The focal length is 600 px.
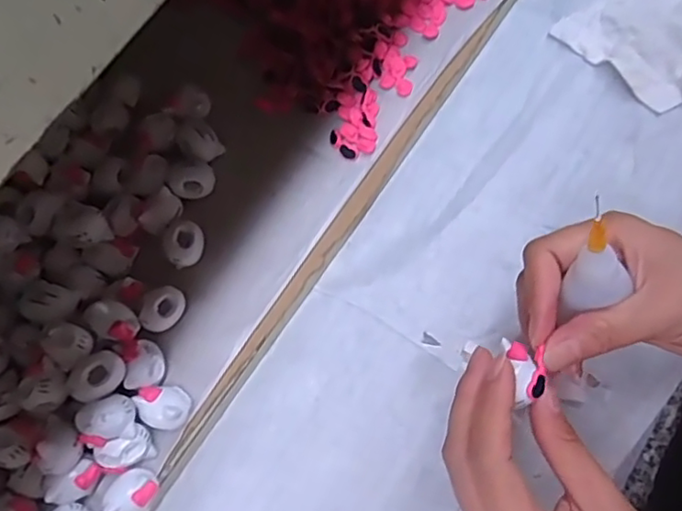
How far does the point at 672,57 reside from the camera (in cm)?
34.8

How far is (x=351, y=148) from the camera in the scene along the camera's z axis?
14.00 inches

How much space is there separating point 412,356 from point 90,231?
18.3 cm

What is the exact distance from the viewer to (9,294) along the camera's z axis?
33.2 centimetres

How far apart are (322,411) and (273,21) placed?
23.9 cm

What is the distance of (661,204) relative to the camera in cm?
32.7

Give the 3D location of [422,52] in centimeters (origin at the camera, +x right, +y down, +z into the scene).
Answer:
(5.2, -12.6, 37.2)

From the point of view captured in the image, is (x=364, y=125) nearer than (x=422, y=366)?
No

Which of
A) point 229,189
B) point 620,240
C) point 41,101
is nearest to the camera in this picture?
point 41,101

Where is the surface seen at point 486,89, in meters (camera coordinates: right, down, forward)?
(0.094, -0.106, 0.375)

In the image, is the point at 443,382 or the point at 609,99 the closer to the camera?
the point at 443,382

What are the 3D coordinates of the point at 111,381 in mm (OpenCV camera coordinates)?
(-108, 61, 302)

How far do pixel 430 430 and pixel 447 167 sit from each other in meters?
0.155

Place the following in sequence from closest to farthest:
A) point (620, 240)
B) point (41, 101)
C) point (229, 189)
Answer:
point (41, 101) → point (620, 240) → point (229, 189)

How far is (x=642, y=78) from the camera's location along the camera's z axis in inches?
13.78

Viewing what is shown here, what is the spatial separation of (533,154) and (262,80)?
0.173 metres

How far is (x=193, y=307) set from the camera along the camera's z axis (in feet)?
1.110

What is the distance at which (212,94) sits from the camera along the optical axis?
380mm

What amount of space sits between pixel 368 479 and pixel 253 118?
22.0cm

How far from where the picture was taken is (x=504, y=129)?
14.41 inches

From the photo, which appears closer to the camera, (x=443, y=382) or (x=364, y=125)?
(x=443, y=382)

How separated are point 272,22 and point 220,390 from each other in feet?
0.738

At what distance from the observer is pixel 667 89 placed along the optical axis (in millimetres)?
348
